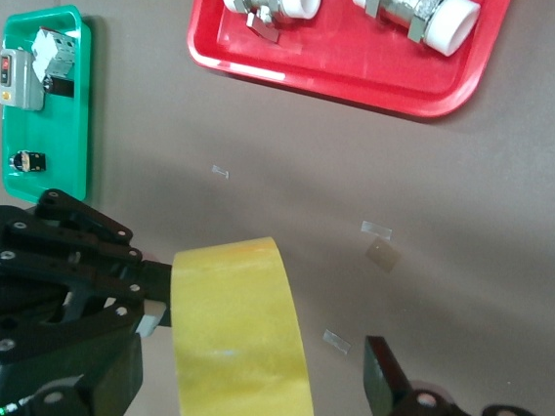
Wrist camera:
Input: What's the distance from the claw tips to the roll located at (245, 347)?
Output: 0.5 cm
